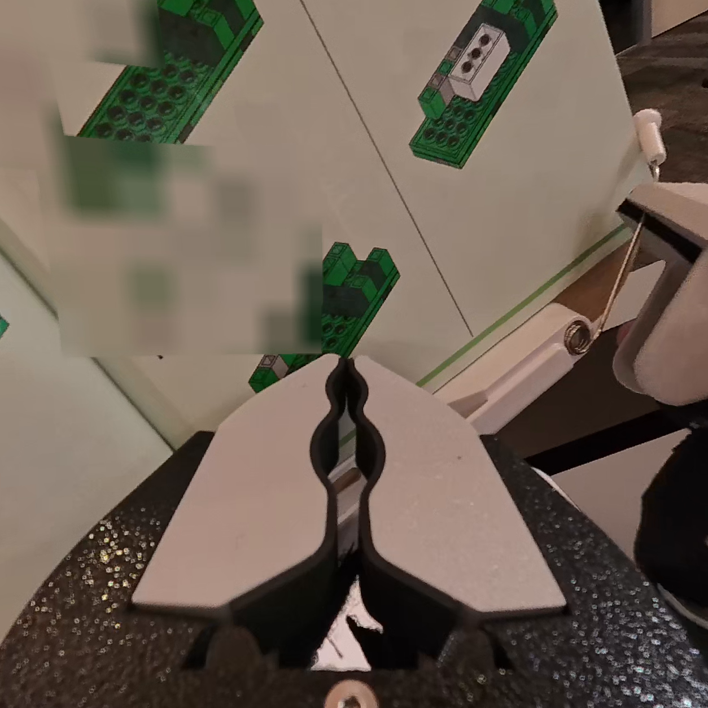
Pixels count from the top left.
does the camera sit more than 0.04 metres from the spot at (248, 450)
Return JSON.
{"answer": true}
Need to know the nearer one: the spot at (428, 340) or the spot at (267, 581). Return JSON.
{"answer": "spot at (267, 581)"}
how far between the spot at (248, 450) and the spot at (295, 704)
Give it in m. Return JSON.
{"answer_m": 0.049}
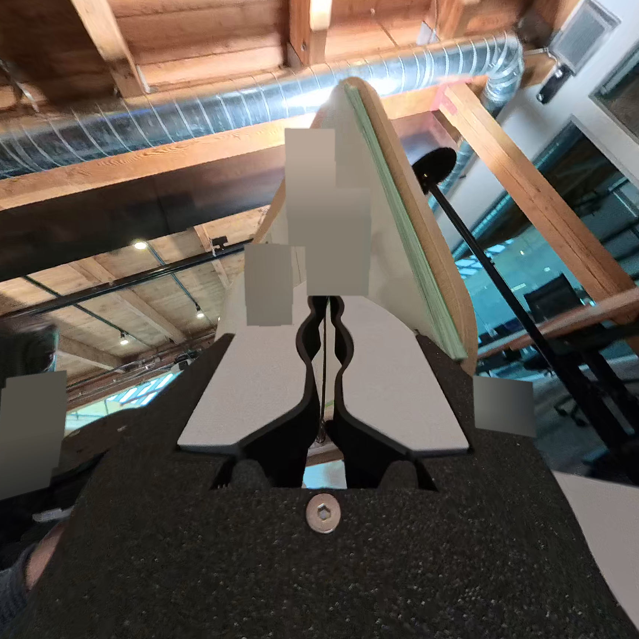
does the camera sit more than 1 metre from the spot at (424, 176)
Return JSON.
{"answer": true}
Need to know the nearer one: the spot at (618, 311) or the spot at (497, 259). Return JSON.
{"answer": "spot at (618, 311)"}
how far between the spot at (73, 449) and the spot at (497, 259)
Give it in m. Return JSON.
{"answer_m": 5.313}
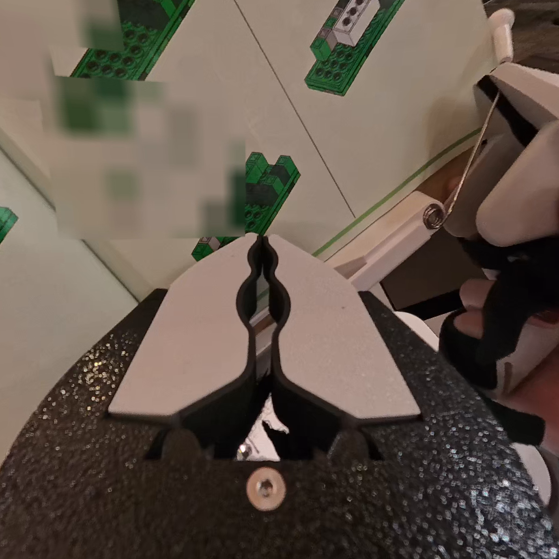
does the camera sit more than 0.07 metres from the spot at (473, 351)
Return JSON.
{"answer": true}
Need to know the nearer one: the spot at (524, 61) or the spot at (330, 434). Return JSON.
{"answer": "spot at (330, 434)"}
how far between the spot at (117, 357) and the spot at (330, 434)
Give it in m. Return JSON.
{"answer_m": 0.050}
